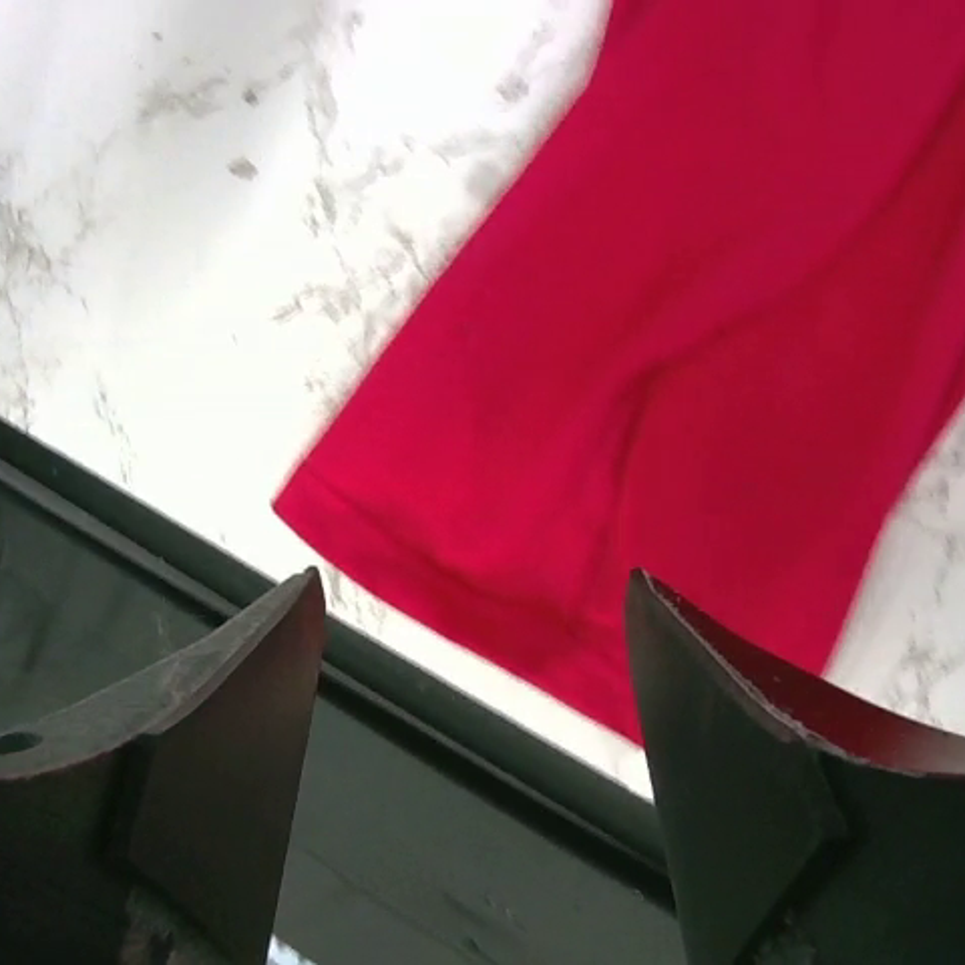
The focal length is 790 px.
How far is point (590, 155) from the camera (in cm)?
24.0
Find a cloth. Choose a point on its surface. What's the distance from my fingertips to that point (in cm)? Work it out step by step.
Where the fingertips would meet: pixel (470, 594), depth ~ 14.9 cm
Cloth: pixel (688, 366), depth ~ 24.6 cm
Ahead = object depth - fingertip depth = 24.6 - 14.9 = 9.7 cm
Right of the fingertips ~ 6.7 cm
Down from the fingertips ~ -5.7 cm
Straight-line distance = sqrt(ahead**2 + right**2 + down**2) = sqrt(9.7**2 + 6.7**2 + (-5.7)**2) = 13.1 cm
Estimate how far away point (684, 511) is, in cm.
25.2
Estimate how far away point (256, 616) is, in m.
0.120
